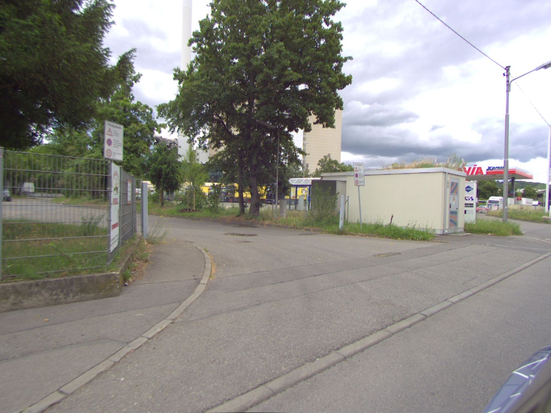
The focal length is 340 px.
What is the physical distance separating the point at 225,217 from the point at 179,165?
30.9ft

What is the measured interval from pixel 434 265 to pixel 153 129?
31.0 meters

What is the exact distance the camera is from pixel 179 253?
7461mm

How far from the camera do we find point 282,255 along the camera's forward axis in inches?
334

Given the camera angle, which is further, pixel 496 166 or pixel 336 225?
pixel 496 166

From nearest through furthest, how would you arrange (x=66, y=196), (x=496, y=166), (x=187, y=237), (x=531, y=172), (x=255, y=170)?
(x=66, y=196)
(x=187, y=237)
(x=255, y=170)
(x=496, y=166)
(x=531, y=172)

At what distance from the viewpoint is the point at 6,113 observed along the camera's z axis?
27.3 ft

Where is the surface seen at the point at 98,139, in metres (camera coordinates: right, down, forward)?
(-18.56, -6.72, 34.43)

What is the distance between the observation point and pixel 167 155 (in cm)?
2630

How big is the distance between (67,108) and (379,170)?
47.1ft

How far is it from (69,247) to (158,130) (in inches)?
1172

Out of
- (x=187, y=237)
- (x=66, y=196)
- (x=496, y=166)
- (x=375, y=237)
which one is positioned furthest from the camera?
(x=496, y=166)

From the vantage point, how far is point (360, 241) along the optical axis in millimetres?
12420

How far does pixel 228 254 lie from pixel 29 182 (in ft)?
15.6

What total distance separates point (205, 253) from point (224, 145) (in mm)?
13961

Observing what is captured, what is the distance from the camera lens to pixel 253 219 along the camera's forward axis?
19.5 metres

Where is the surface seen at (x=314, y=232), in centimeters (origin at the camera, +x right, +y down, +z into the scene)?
(167, 110, 1504)

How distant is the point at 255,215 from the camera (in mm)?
20030

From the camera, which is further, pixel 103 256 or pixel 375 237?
pixel 375 237

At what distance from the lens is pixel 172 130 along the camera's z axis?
2013 centimetres

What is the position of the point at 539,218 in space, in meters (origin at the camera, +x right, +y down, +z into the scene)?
(23.48, 1.02, 32.45)

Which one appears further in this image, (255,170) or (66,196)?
(255,170)

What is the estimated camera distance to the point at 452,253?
10.5 meters
